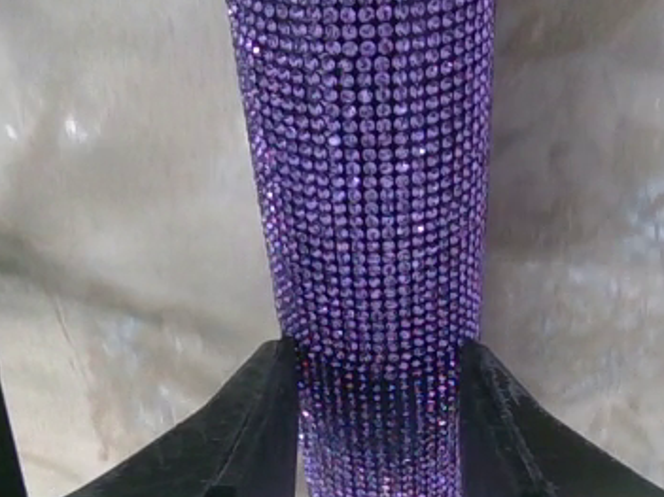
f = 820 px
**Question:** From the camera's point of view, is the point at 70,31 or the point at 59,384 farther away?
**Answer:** The point at 59,384.

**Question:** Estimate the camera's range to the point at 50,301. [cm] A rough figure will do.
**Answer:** Approx. 21 centimetres.

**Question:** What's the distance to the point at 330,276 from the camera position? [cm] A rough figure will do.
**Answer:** Approx. 13 centimetres.

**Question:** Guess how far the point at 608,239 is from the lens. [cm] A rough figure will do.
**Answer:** Approx. 16 centimetres.

